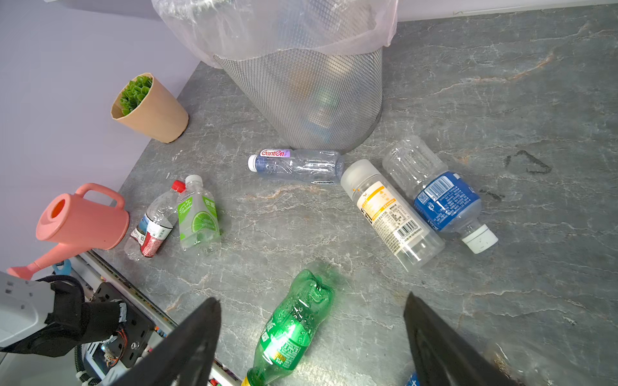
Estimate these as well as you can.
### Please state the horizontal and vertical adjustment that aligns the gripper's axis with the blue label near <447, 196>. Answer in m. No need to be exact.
0.17 meters right / 0.04 meters down

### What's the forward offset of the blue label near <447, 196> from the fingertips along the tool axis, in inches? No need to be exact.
~7 inches

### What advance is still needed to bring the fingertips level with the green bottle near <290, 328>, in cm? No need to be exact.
~10 centimeters

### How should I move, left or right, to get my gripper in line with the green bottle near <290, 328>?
Left

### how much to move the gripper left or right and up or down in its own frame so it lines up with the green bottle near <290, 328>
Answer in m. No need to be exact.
0.02 meters left / 0.18 meters down

